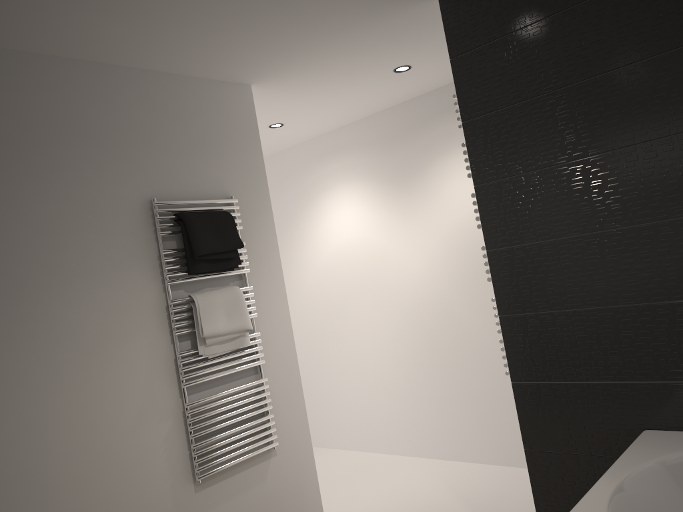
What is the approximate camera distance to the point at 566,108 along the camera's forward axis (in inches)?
88.1

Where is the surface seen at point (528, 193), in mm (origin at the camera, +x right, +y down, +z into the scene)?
(748, -174, 2362)

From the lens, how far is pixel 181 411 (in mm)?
2635

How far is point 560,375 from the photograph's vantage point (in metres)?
2.33

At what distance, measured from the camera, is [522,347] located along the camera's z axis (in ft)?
7.97

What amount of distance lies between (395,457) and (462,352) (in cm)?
105

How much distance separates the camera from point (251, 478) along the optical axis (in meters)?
2.84

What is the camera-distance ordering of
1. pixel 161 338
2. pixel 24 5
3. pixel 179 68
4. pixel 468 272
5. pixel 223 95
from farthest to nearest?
pixel 468 272 → pixel 223 95 → pixel 179 68 → pixel 161 338 → pixel 24 5

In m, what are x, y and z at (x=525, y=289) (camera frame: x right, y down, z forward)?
(0.75, 0.22, 2.40)

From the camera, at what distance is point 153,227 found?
2689 millimetres

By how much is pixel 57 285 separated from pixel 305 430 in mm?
1487

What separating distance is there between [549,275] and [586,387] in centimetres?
44

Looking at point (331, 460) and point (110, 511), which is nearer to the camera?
point (110, 511)

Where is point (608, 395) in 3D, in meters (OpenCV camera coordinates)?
(1.00, 0.60, 2.21)

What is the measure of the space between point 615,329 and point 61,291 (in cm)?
213

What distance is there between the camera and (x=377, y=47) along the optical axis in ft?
9.96

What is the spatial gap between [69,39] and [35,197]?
0.65 metres

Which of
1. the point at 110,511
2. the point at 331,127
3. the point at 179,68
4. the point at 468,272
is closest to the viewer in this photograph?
the point at 110,511

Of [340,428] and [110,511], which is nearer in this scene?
[110,511]

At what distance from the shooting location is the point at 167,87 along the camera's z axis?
287 cm

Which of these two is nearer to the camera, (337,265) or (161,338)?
(161,338)

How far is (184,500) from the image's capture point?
258cm

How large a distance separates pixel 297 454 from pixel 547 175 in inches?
74.0
